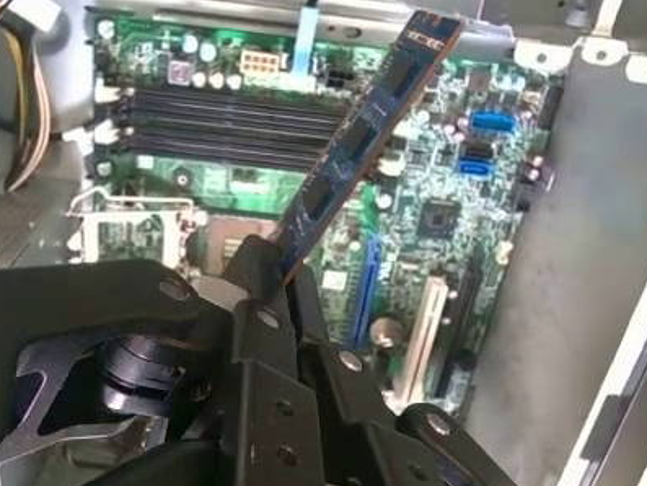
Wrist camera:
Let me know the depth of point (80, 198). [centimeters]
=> 34.0 centimeters
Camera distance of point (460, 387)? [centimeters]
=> 42.8 centimeters
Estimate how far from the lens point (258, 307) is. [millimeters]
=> 128 millimeters
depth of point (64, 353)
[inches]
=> 3.4 inches
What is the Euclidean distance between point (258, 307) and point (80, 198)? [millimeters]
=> 246 millimeters
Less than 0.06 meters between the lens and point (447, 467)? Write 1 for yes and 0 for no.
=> 0
